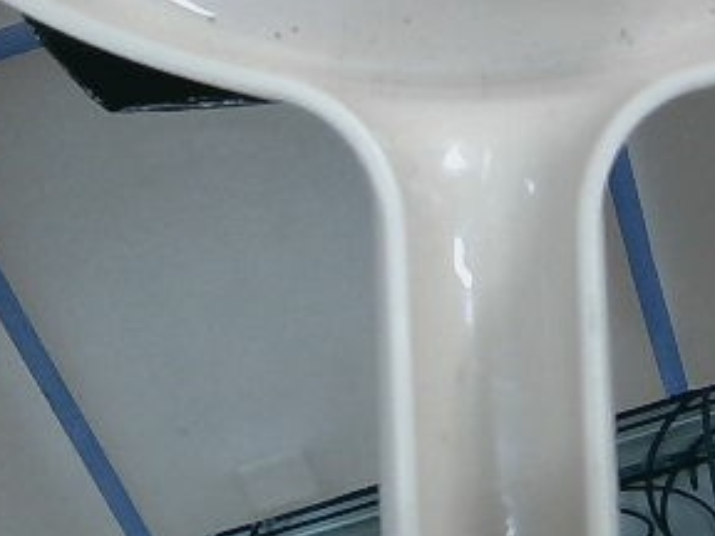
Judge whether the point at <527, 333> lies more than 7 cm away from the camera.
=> yes
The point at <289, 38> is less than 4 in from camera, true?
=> no
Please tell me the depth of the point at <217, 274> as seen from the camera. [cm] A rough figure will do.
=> ~51 cm
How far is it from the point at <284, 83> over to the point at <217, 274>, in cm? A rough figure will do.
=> ~37 cm
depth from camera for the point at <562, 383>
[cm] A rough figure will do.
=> ~14 cm
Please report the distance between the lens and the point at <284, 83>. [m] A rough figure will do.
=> ~0.15 m
